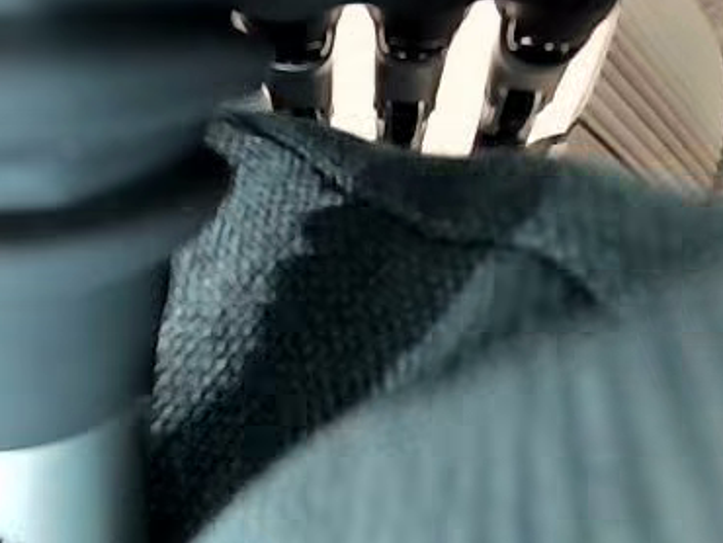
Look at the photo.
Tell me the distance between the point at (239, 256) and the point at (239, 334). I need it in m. 0.011 m.
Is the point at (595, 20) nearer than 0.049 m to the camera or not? No.
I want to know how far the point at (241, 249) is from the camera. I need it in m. 0.083 m.
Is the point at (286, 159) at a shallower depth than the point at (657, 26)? Yes.
